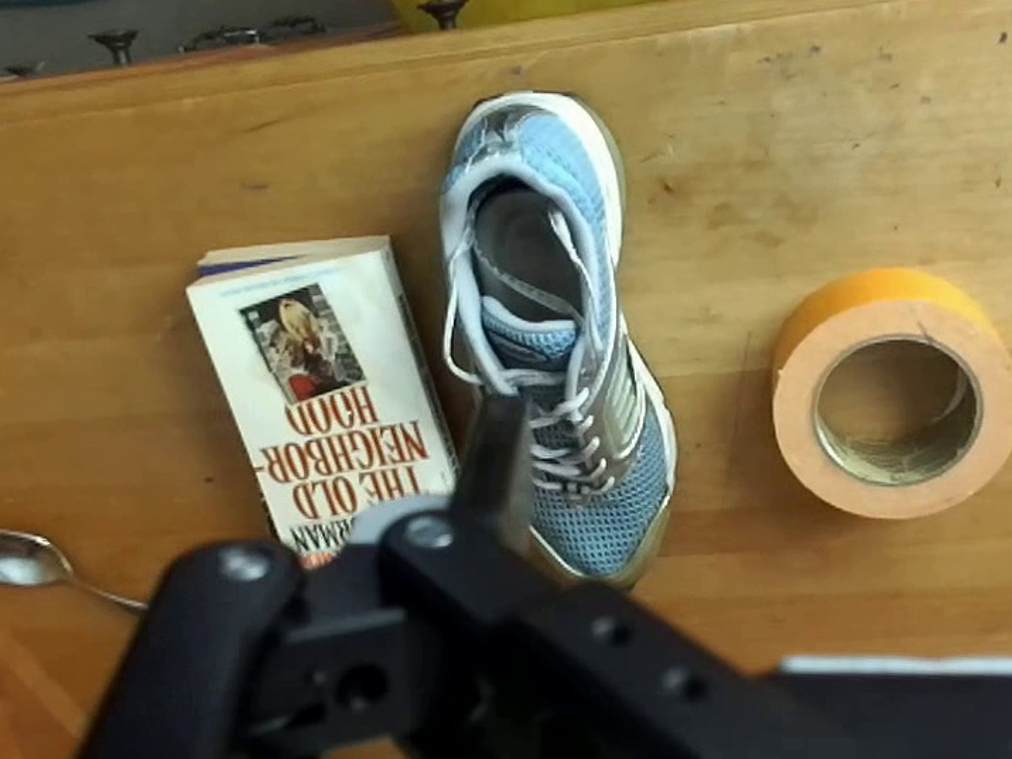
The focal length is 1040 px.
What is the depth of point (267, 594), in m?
0.103
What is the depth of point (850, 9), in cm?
48.5
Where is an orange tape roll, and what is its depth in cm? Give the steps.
Position in the image: (905, 477)
Edges: (898, 269), (898, 518)
Apparent size = 518 - 269 = 249 px
True size ~ 12.4 cm
Distance from the camera = focal length * true size / apparent size = 1040 * 12.4 / 249 = 51.8 cm
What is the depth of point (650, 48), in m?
0.502
